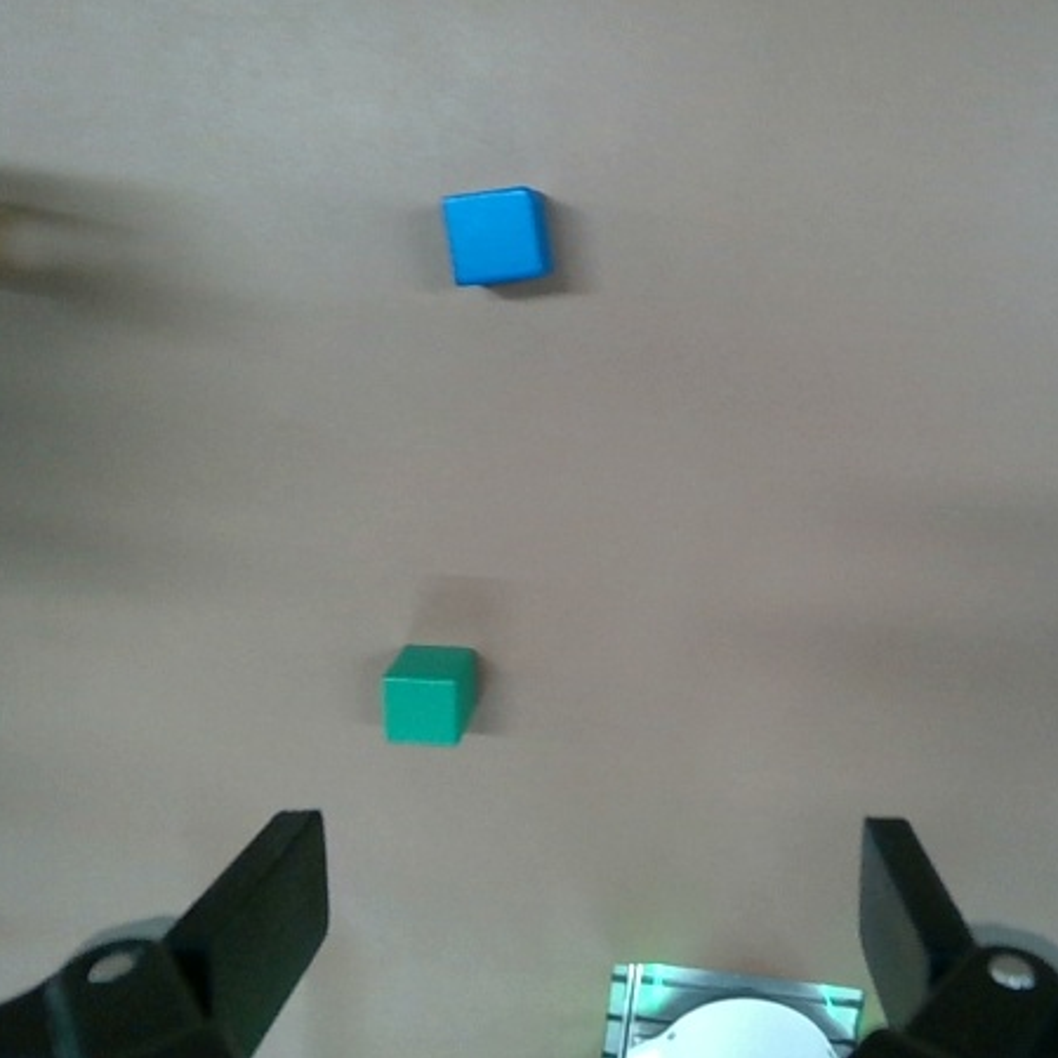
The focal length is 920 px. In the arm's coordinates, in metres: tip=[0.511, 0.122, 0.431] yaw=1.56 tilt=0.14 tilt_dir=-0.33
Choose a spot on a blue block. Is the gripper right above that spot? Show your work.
Blue block: at (498, 227)
Spot straight below the gripper: (669, 431)
Error right in the image ≈ -0.092 m
Error up in the image ≈ 0.125 m
Image right, in the arm's axes = (cos(yaw), sin(yaw)) = (cos(1.56), sin(1.56)) = (0.011, 1.000)
Image up, in the arm's axes = (-sin(yaw), cos(yaw)) = (-1.000, 0.011)
Move = error right · image right + error up · image up = -0.092 · (0.011, 1.000) + 0.125 · (-1.000, 0.011) = (-0.126, -0.091) m
New position = tip + move = (0.511, 0.122) + (-0.126, -0.091) = (0.385, 0.031) m
Distance to move = √((-0.126)² + (-0.091)²) = 0.155 m
Lined up (within 0.02 m)? 0.155 ≥ 0.02, so no
